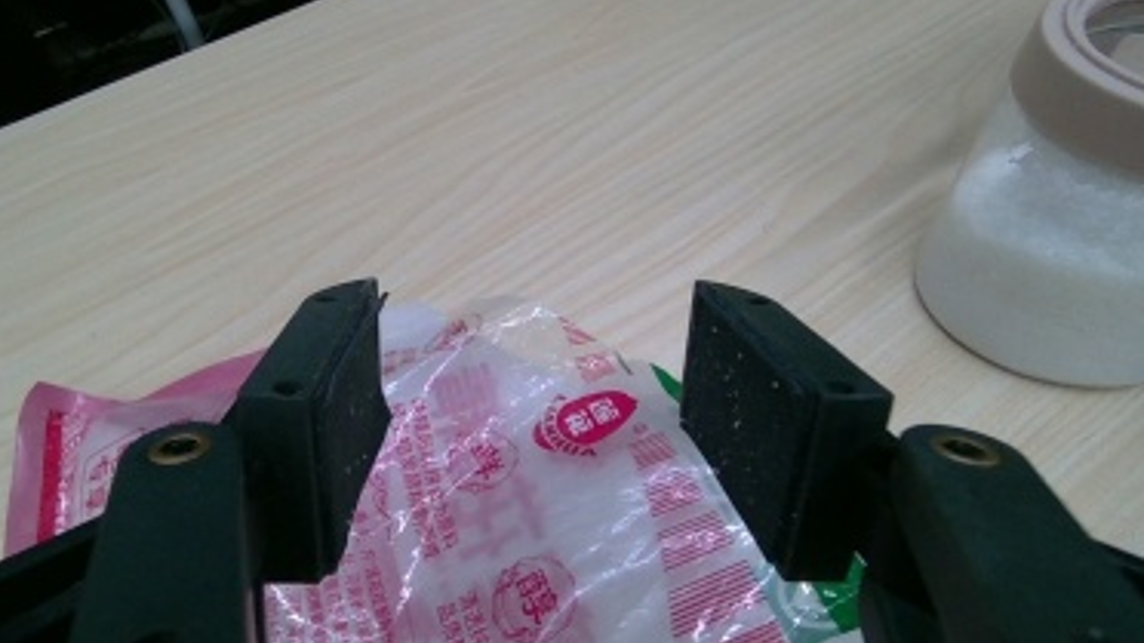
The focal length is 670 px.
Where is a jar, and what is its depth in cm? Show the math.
Position in the image: (1056, 256)
Endpoints: (1028, 35), (1028, 376)
Apparent span = 376 - 35 = 341 px
Physical span ≈ 9.9 cm
Distance = focal length * physical span / apparent span = 670 * 9.9 / 341 = 19.5 cm
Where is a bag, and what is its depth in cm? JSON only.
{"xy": [533, 472], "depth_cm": 17.3}
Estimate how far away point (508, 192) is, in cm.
29.7
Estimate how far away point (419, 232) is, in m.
0.29
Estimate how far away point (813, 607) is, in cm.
13.8
